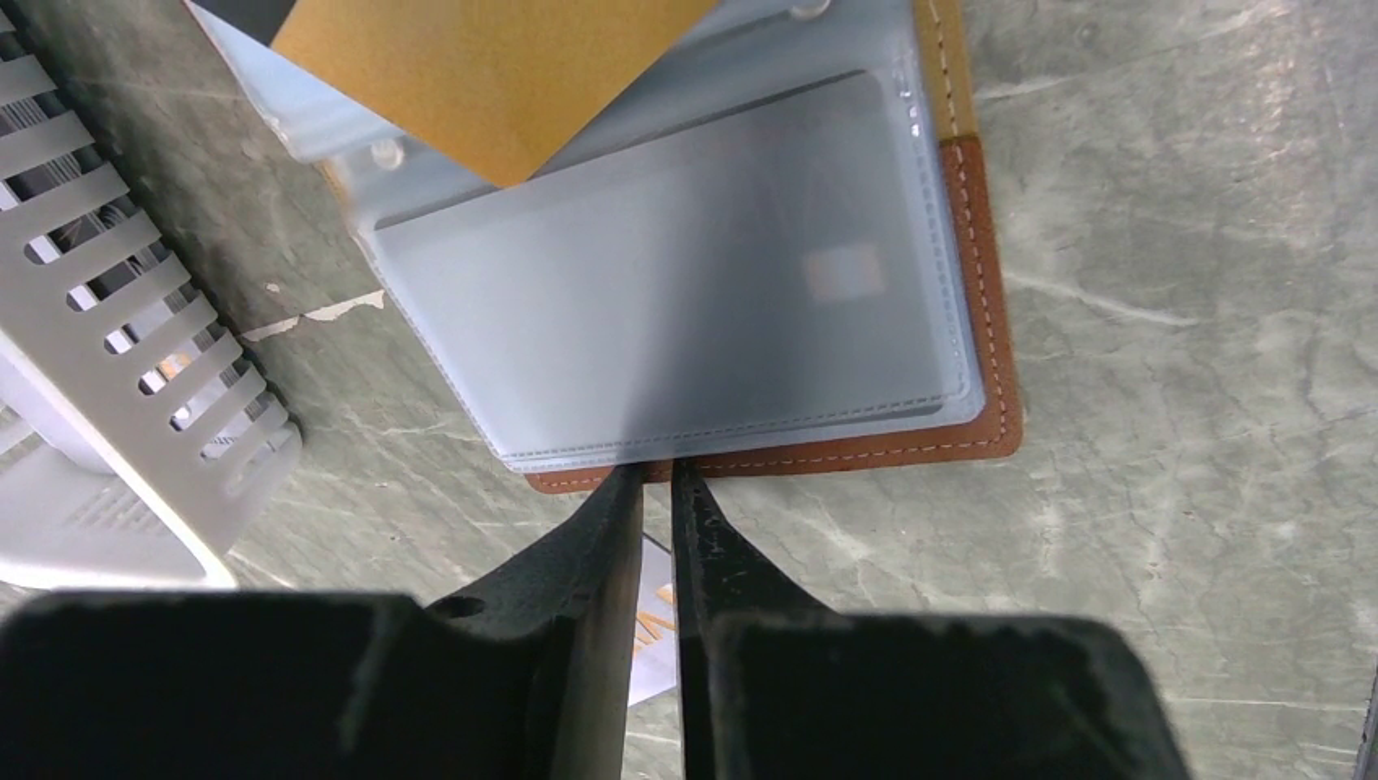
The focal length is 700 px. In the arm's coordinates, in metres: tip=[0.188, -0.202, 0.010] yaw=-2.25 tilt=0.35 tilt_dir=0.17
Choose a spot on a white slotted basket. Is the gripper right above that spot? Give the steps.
White slotted basket: at (155, 467)
Spot straight below the gripper: (663, 464)
Gap right in the picture ~ -0.090 m
Gap up in the picture ~ 0.012 m
Picture right, in the arm's axes = (cos(yaw), sin(yaw)) = (cos(-2.25), sin(-2.25)) = (-0.628, -0.778)
Picture up, in the arm's axes = (-sin(yaw), cos(yaw)) = (0.778, -0.628)
Move = gap right * picture right + gap up * picture up = -0.090 * (-0.628, -0.778) + 0.012 * (0.778, -0.628) = (0.066, 0.062) m
New position = tip + move = (0.188, -0.202) + (0.066, 0.062) = (0.254, -0.140) m
Length of the move = sqrt(0.066**2 + 0.062**2) = 0.091 m
Lined up (within 0.02 m)? 0.091 >= 0.02, so no
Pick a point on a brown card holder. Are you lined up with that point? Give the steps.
Brown card holder: at (988, 437)
Spot straight below the gripper: (663, 464)
Gap right in the picture ~ 0.060 m
Gap up in the picture ~ 0.026 m
Picture right, in the arm's axes = (cos(yaw), sin(yaw)) = (cos(-2.25), sin(-2.25)) = (-0.628, -0.778)
Picture up, in the arm's axes = (-sin(yaw), cos(yaw)) = (0.778, -0.628)
Move = gap right * picture right + gap up * picture up = 0.060 * (-0.628, -0.778) + 0.026 * (0.778, -0.628) = (-0.017, -0.063) m
New position = tip + move = (0.188, -0.202) + (-0.017, -0.063) = (0.171, -0.265) m
Length of the move = sqrt((-0.017)**2 + (-0.063)**2) = 0.065 m
Lined up (within 0.02 m)? 0.065 >= 0.02, so no
